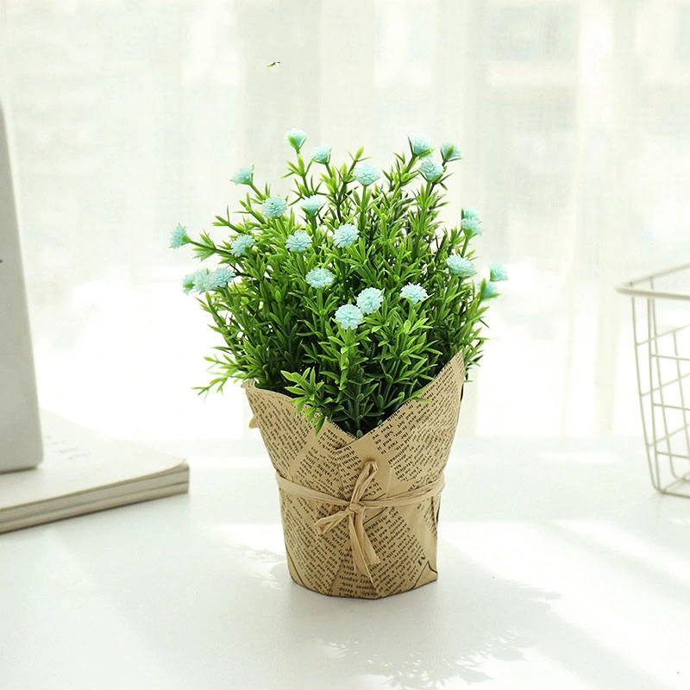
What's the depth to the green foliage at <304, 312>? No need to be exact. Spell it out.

Twenty-six inches

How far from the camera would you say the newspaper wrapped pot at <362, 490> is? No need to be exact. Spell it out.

Twenty-six inches

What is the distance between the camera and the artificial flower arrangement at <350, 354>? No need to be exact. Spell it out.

Twenty-four inches

